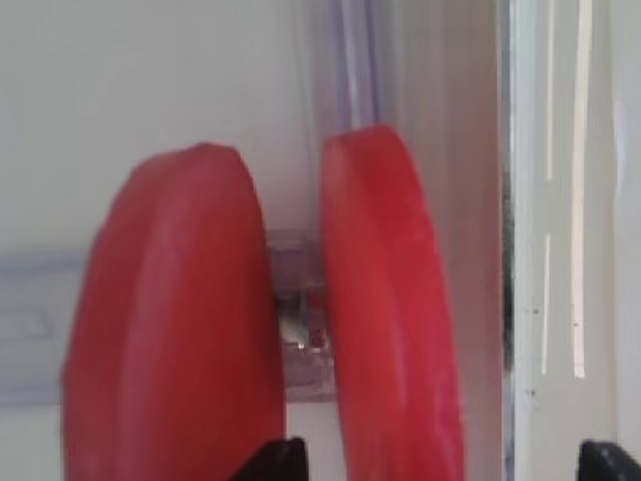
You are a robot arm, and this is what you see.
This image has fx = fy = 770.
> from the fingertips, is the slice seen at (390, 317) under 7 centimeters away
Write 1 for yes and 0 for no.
1
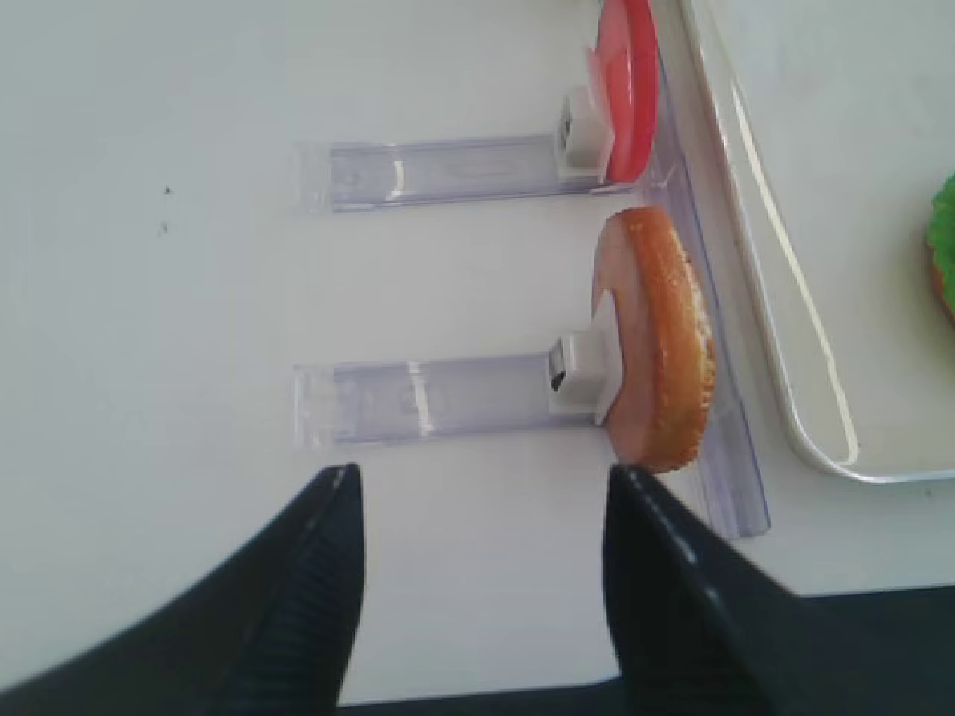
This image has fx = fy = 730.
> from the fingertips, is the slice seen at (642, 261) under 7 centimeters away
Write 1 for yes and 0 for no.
0
